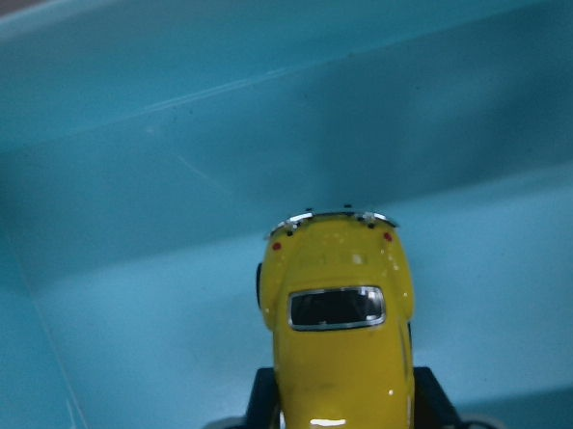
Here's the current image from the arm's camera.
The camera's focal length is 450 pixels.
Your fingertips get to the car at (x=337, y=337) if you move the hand 0.5 centimeters to the left, 3.2 centimeters up and 3.2 centimeters back.
